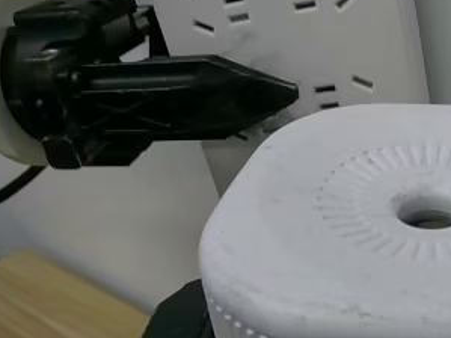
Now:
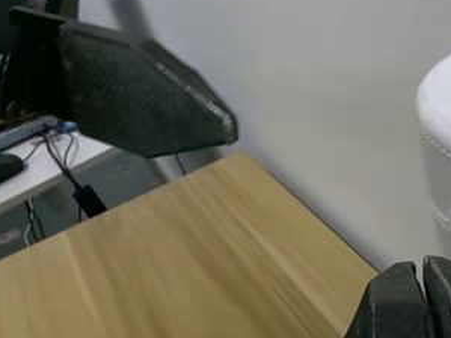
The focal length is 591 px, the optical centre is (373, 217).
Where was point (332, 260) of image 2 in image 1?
[126, 324]
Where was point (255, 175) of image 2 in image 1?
[39, 267]
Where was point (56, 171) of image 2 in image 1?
out of view
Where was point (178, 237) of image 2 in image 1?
out of view
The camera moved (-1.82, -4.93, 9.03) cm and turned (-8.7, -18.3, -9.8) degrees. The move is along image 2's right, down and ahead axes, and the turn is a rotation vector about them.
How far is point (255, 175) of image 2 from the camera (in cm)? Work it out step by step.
Same point in image 1: (39, 267)
Lens distortion: too large to triangulate
Depth by eye ≈ 63.2 cm
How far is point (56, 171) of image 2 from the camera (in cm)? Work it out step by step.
Same point in image 1: out of view, so can't triangulate
Depth by eye ≈ 81.8 cm
